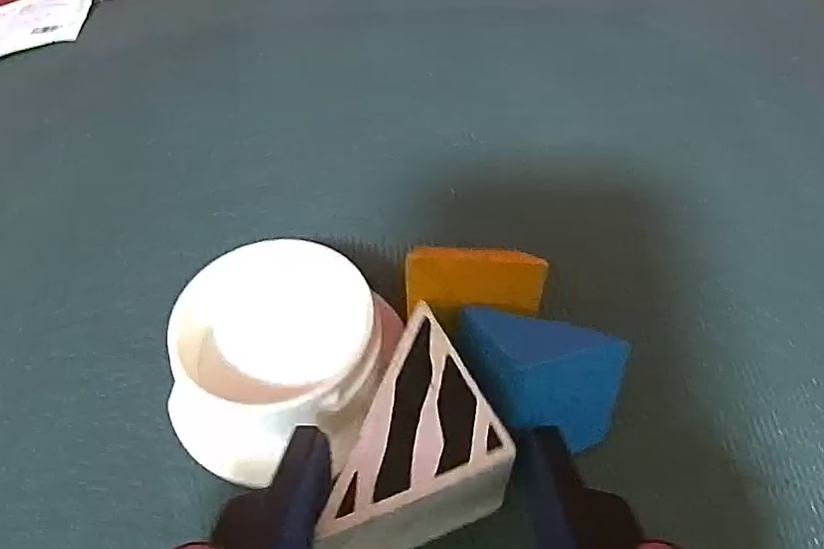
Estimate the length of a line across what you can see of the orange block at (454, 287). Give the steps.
Physical span ~ 2.9 cm
Endpoints: (405, 286), (543, 291)
Apparent span = sqrt((543 - 405)**2 + (291 - 286)**2) = 138 px
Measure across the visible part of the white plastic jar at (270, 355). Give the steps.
Physical span ~ 6.2 cm
Endpoints: (220, 478), (317, 243)
Apparent span = sqrt((317 - 220)**2 + (478 - 243)**2) = 254 px
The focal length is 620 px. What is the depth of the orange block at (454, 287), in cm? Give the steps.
Distance = focal length * physical span / apparent span = 620 * 2.9 / 138 = 13.0 cm
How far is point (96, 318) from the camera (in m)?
0.17
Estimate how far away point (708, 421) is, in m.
0.14
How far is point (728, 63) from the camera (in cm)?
27.1
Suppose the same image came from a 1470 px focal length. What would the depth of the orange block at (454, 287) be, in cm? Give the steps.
Distance = focal length * physical span / apparent span = 1470 * 2.9 / 138 = 30.9 cm
